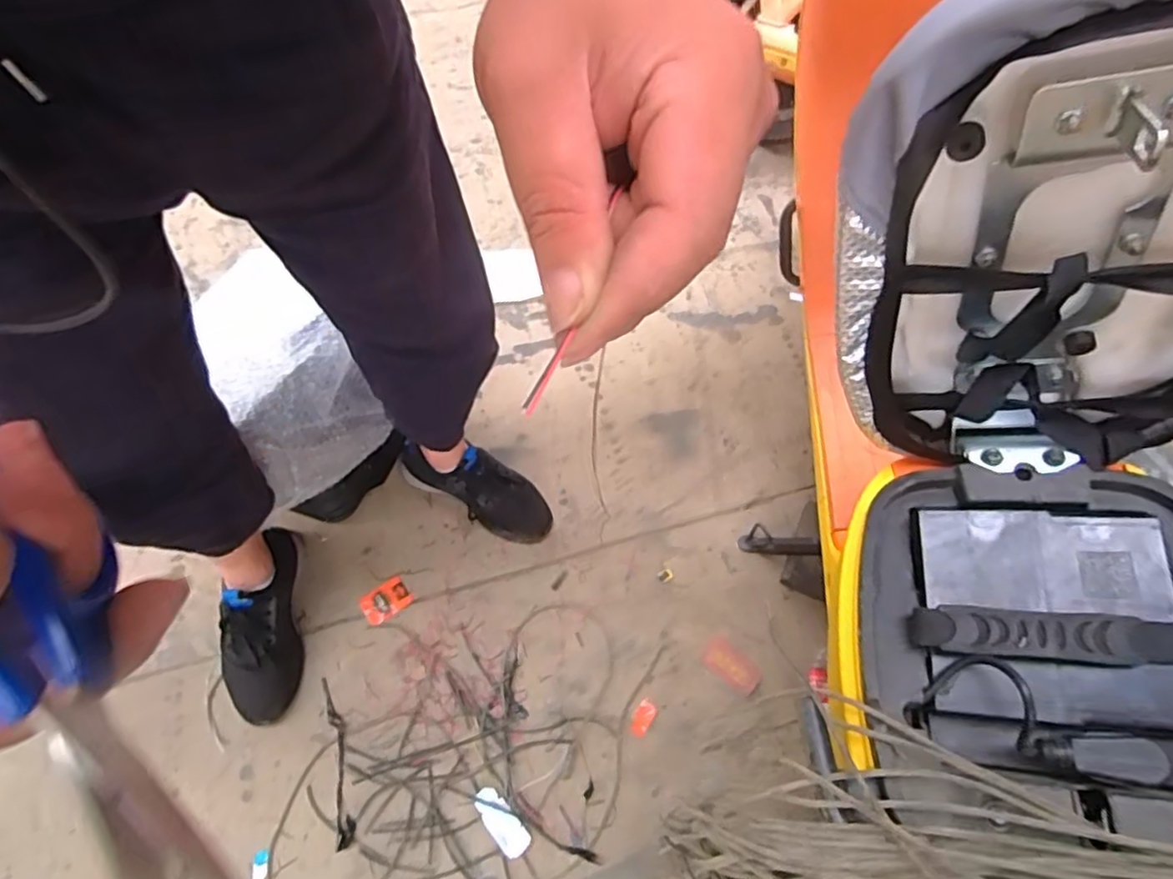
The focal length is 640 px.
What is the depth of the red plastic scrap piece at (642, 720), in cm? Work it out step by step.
Opposite edges: (652, 703), (632, 734)
Real size ≈ 5.5 cm
Size in the image = √((652 - 632)² + (734 - 703)²) = 37 px
Depth = focal length · real size / size in the image = 640 · 5.5 / 37 = 95.1 cm
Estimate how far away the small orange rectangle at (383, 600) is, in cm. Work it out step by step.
Opposite edges: (363, 615), (406, 587)
Real size ≈ 8.1 cm
Size in the image = √((406 - 363)² + (615 - 587)²) = 51 px
Depth = focal length · real size / size in the image = 640 · 8.1 / 51 = 101.6 cm
